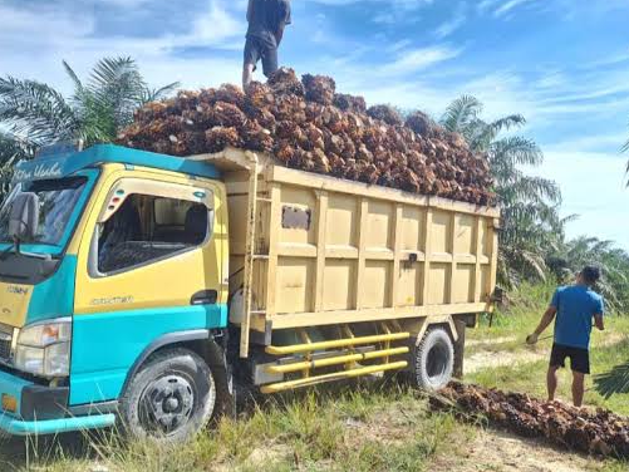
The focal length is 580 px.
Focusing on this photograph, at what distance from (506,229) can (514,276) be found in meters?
1.45

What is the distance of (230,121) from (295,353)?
7.39ft

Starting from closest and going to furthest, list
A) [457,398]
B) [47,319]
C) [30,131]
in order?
[47,319], [457,398], [30,131]

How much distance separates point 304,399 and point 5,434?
9.24ft

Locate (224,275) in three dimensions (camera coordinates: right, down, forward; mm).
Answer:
(-787, 344, 4981)

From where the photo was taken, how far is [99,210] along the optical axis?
424cm

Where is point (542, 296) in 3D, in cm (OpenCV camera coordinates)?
(669, 179, 1700)

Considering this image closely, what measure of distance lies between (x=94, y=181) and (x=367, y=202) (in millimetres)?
2798

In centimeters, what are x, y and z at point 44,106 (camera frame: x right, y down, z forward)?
(-553, -266, 1169)

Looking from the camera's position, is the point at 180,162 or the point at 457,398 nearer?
the point at 180,162

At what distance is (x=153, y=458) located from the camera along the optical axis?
389cm

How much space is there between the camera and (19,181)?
5.04m

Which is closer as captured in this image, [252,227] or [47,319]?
[47,319]

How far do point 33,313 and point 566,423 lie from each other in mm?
4513

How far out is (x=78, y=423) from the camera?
155 inches

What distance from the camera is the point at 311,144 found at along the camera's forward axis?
5523 millimetres

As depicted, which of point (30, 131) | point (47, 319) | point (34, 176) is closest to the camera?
point (47, 319)

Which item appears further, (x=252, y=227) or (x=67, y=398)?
(x=252, y=227)

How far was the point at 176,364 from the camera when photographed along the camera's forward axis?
15.0ft

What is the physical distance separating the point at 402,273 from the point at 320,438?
240cm

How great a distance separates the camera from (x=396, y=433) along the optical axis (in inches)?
205

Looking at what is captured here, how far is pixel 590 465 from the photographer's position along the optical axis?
472 centimetres

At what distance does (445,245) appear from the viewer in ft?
23.8
